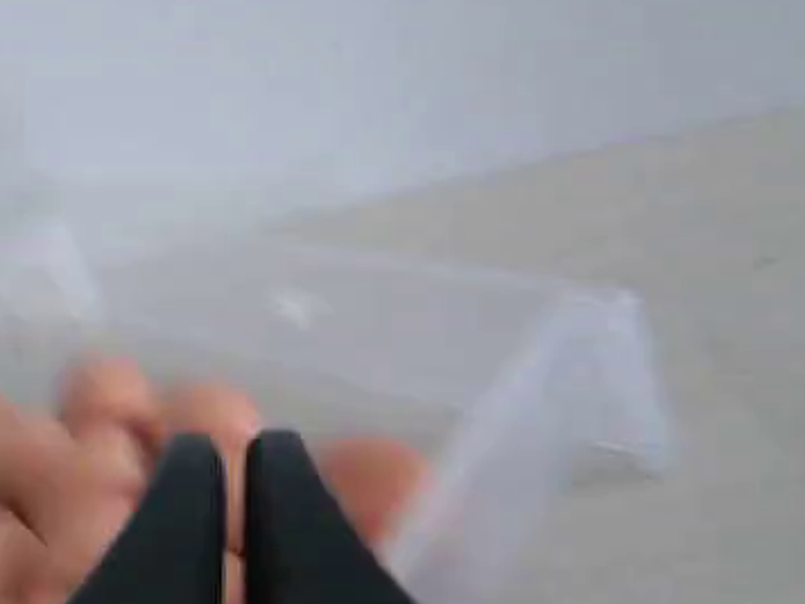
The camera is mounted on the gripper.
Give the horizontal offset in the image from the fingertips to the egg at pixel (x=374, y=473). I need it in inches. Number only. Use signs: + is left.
-1.9
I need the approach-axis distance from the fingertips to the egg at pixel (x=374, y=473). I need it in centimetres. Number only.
23.3
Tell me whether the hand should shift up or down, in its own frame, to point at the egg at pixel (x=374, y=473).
down
